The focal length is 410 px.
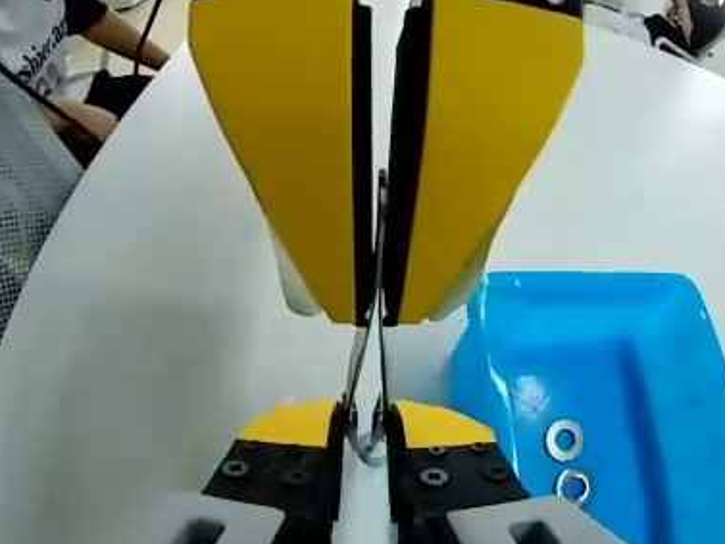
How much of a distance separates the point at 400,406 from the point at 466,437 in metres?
0.022

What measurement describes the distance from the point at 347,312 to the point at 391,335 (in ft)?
0.411

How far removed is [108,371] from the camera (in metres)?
0.157

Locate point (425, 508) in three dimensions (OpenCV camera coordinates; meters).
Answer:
(0.011, 0.044, 0.066)

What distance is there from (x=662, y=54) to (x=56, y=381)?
93.5 centimetres

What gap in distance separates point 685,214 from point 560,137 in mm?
130

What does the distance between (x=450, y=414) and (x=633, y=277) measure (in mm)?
110

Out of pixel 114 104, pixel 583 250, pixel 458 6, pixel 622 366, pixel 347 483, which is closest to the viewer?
pixel 458 6

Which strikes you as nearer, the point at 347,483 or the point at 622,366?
the point at 347,483

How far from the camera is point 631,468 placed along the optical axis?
144 millimetres

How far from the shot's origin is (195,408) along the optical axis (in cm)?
15.5

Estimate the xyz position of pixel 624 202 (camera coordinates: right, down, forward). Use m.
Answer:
(0.195, -0.046, 0.255)

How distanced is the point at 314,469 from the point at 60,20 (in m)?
0.778

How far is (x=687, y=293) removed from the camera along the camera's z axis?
147 millimetres

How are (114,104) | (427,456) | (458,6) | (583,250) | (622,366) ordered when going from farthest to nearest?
(114,104), (583,250), (622,366), (427,456), (458,6)

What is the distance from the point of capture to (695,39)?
1216 mm

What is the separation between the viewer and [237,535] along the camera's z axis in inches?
2.14

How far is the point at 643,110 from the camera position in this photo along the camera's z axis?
359mm

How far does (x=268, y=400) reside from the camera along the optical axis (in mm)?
162

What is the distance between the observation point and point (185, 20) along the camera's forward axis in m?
2.072

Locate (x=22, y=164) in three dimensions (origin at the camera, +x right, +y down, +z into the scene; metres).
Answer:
(-0.216, -0.059, 0.184)

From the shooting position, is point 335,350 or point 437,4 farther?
point 335,350

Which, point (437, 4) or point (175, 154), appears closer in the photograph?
point (437, 4)
